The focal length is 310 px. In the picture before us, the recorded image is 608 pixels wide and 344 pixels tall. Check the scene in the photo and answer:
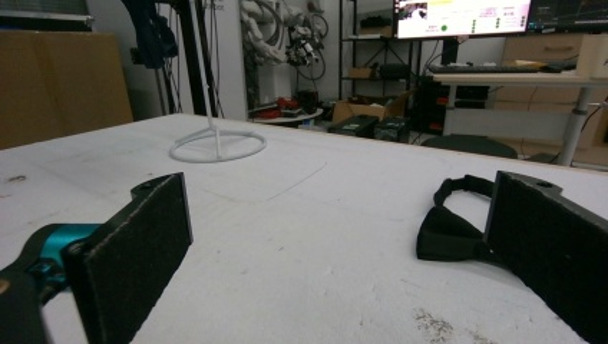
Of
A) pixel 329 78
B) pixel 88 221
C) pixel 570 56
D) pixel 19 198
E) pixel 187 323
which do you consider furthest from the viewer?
pixel 329 78

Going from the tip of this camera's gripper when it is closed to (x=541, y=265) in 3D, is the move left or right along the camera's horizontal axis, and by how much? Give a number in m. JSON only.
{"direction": "right", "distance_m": 0.044}

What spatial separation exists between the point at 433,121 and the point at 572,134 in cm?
125.0

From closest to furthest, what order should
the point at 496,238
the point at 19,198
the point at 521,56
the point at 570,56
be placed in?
the point at 496,238, the point at 19,198, the point at 570,56, the point at 521,56

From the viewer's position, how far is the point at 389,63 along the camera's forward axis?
2.851 meters

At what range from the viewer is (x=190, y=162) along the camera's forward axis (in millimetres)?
400

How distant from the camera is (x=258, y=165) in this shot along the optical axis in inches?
15.07

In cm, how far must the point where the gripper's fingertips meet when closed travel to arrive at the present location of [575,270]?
6.9

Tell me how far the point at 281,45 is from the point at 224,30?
663mm

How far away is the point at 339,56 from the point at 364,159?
2.954m

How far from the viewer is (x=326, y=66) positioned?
10.812ft

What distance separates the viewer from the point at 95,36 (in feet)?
5.105

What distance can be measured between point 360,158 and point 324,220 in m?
0.154

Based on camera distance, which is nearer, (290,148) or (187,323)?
(187,323)

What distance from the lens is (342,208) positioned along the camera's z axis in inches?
10.87

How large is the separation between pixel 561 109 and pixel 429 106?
91.2 cm

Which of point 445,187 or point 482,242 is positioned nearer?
point 482,242

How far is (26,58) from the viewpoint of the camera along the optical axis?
1.342m

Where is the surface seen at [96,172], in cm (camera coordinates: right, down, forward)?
(-25.2, 0.2, 37.7)

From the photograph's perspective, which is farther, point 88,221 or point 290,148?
point 290,148

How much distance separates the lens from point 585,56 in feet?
3.733

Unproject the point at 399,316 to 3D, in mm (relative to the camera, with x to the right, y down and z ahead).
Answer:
(50, 77, 164)

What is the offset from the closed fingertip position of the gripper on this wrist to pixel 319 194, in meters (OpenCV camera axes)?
(0.006, 0.016, 0.191)

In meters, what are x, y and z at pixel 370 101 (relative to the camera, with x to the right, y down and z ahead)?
(0.591, -0.626, 2.770)

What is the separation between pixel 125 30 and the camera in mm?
1823

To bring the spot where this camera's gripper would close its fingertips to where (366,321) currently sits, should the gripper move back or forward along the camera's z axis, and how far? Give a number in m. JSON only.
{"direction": "forward", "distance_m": 0.050}

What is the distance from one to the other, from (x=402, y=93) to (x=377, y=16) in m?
0.733
